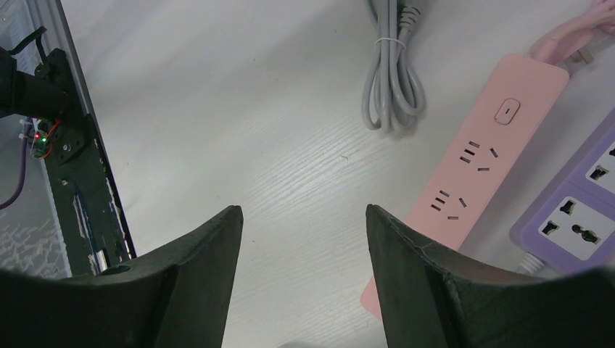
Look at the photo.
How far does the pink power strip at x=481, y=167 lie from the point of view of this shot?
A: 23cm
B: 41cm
A: 23cm
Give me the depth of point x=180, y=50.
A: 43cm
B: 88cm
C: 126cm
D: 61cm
A: 43cm
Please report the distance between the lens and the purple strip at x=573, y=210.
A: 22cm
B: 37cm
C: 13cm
A: 22cm
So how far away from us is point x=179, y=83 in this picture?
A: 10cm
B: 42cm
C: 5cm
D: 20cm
B: 42cm
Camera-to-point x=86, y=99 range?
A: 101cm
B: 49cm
B: 49cm
